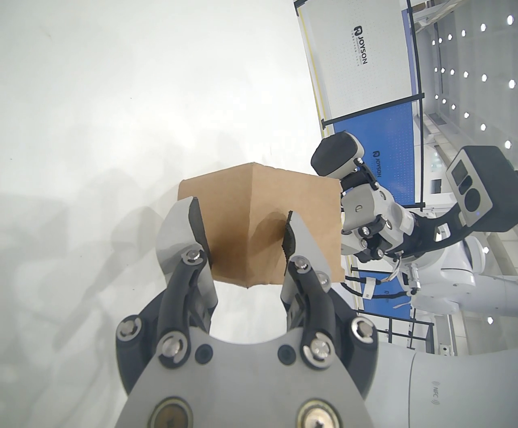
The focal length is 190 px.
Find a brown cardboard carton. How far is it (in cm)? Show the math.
Location: (247, 202)
Endpoints: (257, 164), (265, 283)
Apparent span = sqrt((265 - 257)**2 + (283 - 164)**2) = 119 px
True span ~ 7.8 cm
Depth = focal length * true span / apparent span = 190 * 7.8 / 119 = 12.5 cm
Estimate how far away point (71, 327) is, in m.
0.109
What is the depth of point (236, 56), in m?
0.247
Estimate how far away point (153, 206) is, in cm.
15.5
